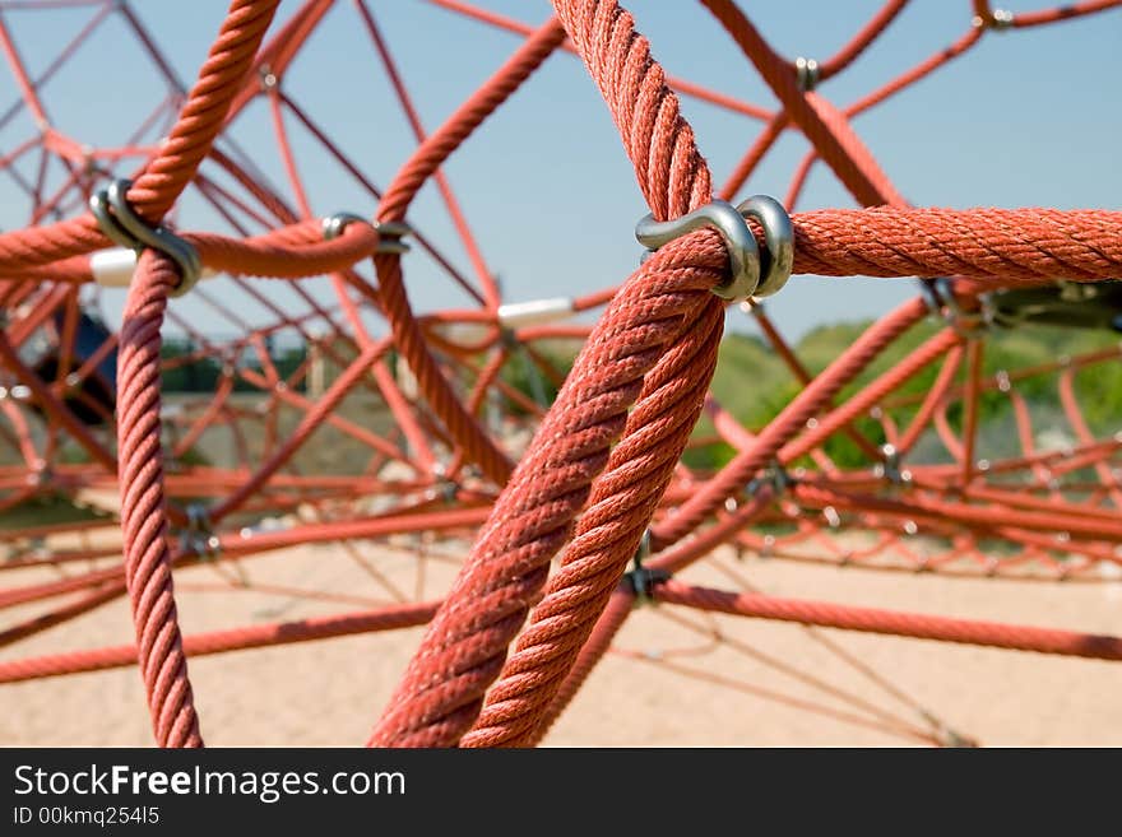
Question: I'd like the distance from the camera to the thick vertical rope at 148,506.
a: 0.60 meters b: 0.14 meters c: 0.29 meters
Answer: a: 0.60 meters

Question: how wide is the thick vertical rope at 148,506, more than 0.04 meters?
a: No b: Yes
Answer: a: No

